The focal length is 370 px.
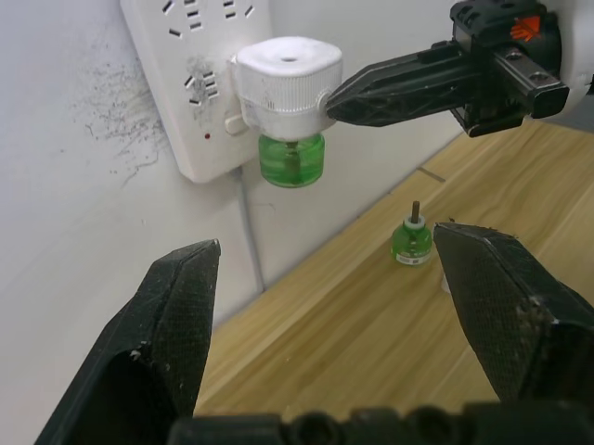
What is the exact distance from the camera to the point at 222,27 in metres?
0.205

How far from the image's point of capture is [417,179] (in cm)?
53.7

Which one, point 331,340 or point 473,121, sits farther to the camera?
point 331,340

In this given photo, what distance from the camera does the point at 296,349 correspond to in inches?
13.97

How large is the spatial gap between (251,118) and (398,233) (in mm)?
257

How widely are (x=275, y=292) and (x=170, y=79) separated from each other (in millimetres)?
268

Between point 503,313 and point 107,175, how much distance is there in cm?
22.5

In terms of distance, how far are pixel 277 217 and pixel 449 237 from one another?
282mm

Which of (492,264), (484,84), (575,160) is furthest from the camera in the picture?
(575,160)

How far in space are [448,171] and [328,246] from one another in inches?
8.93

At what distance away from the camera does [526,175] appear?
1.648 feet

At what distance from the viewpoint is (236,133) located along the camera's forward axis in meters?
0.243

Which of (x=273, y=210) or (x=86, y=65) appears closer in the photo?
(x=86, y=65)

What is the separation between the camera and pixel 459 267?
0.297 feet

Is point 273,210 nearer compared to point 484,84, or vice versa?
point 484,84

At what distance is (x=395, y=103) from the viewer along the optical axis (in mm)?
174

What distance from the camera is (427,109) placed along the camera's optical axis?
17.7 cm

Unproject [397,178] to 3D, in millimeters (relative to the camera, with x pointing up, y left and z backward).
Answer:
(61, -147, -520)

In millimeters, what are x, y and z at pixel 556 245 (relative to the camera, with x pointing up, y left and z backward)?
(-27, -296, -406)

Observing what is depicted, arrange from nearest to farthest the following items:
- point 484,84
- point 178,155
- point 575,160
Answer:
point 484,84
point 178,155
point 575,160

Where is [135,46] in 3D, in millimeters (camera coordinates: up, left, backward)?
(93, 85, -194)

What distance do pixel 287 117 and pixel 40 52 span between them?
12.3cm

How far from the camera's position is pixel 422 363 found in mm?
333
